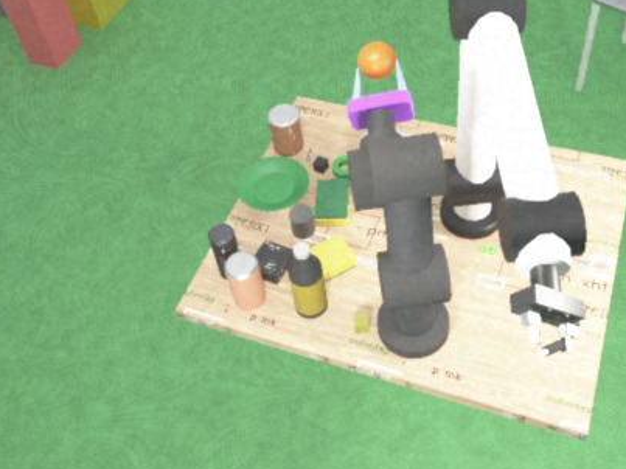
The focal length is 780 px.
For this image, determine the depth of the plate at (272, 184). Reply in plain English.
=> Its depth is about 5.9 ft.
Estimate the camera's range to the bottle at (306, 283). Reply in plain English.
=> 4.8 ft or so.
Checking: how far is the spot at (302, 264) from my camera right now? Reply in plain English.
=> Around 4.8 ft.
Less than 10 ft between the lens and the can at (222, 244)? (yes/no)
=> Yes
